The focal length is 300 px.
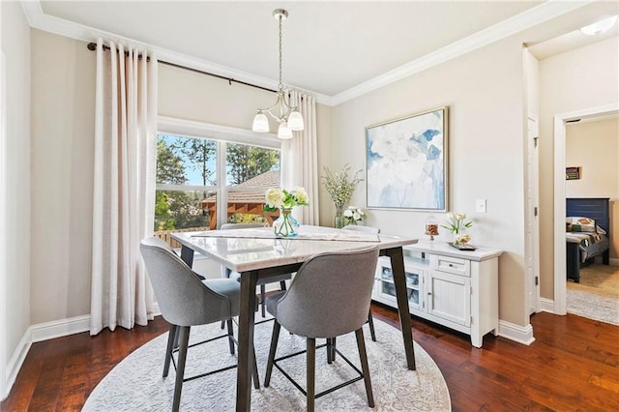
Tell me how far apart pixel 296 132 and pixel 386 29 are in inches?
68.4

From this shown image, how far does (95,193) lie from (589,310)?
194 inches

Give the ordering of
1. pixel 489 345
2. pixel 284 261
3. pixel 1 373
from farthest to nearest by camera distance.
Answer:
pixel 489 345
pixel 1 373
pixel 284 261

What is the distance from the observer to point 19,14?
2.23 meters

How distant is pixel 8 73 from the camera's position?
75.8 inches

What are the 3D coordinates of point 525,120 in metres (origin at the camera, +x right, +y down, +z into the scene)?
(1.82, -0.72, 2.57)

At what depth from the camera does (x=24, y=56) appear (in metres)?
2.33

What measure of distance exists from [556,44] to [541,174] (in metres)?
1.22

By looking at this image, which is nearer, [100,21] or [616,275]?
[100,21]

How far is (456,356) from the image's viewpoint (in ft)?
7.47

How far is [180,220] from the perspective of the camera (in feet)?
11.1

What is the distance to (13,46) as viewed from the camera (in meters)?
2.04

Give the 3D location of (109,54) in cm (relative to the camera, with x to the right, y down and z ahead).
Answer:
(-182, -138, 277)

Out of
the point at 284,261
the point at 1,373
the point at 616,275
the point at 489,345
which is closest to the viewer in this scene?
the point at 284,261

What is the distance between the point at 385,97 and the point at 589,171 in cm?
444

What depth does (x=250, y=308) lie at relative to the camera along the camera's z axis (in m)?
1.44

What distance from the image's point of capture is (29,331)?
96.6 inches

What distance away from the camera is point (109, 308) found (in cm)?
270

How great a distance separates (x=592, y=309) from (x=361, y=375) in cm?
294

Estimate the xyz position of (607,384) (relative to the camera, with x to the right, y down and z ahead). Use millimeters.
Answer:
(1882, 1125, 1919)

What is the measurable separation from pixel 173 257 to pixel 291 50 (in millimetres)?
2438

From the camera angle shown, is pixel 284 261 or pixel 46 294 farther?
pixel 46 294
